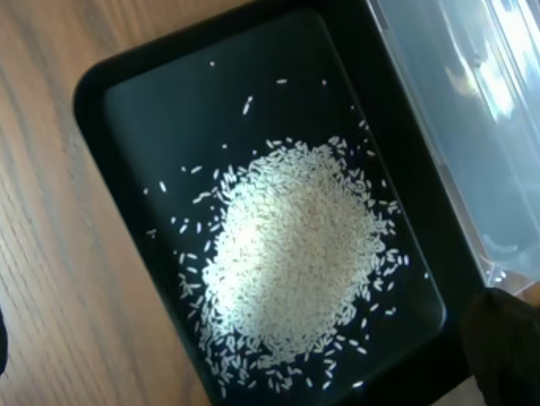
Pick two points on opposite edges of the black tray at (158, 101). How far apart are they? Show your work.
Actual span ≈ 19.0 cm
Edge pixels: (154, 281), (433, 165)
Span in the image = √((433 - 154)² + (281 - 165)²) = 302 px
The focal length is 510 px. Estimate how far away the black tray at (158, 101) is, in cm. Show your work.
Depth = focal length × actual span / span in the image = 510 × 19.0 / 302 = 32.1 cm
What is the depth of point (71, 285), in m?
0.29
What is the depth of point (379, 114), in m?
0.34
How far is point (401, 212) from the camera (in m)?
0.35
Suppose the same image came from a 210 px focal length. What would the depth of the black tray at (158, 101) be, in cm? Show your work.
Depth = focal length × actual span / span in the image = 210 × 19.0 / 302 = 13.2 cm
